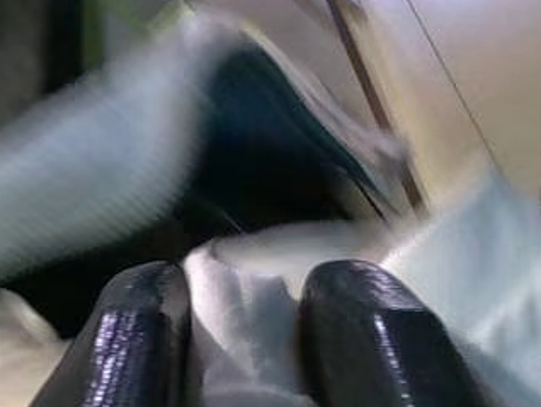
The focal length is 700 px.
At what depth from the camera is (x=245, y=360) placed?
3.12 inches

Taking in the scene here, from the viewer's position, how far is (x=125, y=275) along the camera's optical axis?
8.8 centimetres

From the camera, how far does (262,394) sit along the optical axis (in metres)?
0.075

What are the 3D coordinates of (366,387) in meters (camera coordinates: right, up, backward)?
(0.009, -0.018, -0.069)

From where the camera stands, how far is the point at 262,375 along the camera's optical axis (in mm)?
78

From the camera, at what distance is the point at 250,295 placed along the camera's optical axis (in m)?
0.091

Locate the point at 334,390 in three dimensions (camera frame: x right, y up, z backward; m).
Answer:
(0.007, -0.020, -0.075)

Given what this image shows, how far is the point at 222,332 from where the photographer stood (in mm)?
83

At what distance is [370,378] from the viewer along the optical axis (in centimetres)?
6.9

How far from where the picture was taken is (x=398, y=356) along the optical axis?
6.9 centimetres

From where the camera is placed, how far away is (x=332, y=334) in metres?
0.080

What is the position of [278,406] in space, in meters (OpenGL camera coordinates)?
(0.001, -0.022, -0.075)

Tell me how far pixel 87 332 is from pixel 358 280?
3.3 centimetres
